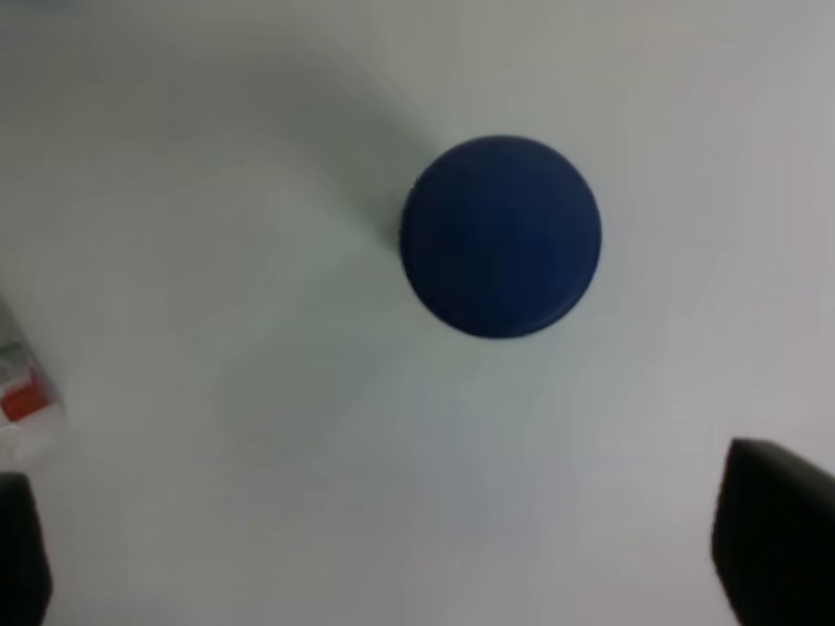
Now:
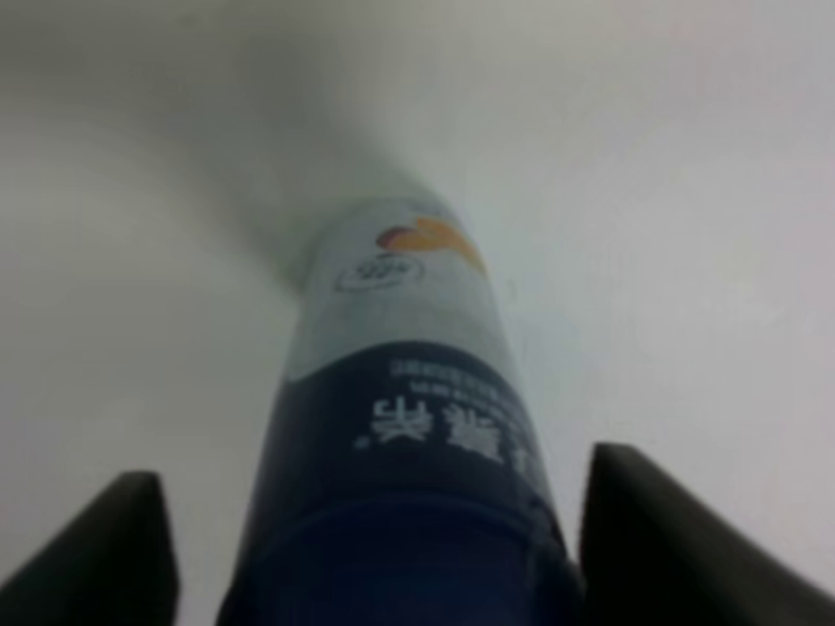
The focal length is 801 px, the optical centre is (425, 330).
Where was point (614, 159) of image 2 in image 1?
[590, 153]
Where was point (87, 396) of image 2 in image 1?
[244, 317]
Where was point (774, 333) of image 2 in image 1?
[704, 269]
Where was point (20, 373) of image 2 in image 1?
[201, 301]
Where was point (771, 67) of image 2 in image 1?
[680, 96]
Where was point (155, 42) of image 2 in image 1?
[312, 84]
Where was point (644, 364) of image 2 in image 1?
[620, 293]
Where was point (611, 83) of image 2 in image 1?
[585, 106]
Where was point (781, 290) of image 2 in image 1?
[705, 239]
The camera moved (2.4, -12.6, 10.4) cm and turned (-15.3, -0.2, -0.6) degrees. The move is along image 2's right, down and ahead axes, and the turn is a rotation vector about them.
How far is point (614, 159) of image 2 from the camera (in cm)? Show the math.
In image 1: (590, 153)
Lens distortion: small
Corrected for the turn = (590, 153) rotated by (15.3, 0.2, 0.6) degrees = (613, -90)
Disparity in y = -90 - 159 = -249 px
Pixels from centre = -90 - 330 = -420 px
Depth = (focal length * move down - pixels from centre * move ahead) / disparity = (801 * (-12.6) - (-420) * 10.4) / (-249) = (-10092.6 - (-4368)) / (-249) = -5724.6 / (-249) = 23.0 cm
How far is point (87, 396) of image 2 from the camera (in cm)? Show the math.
In image 1: (244, 317)
Lens distortion: small
Corrected for the turn = (244, 317) rotated by (15.3, 0.2, 0.6) degrees = (241, 95)
Disparity in y = 95 - 396 = -301 px
Pixels from centre = 95 - 330 = -235 px
Depth = (focal length * move down - pixels from centre * move ahead) / disparity = (801 * (-12.6) - (-235) * 10.4) / (-301) = (-10092.6 - (-2444)) / (-301) = -7648.6 / (-301) = 25.4 cm
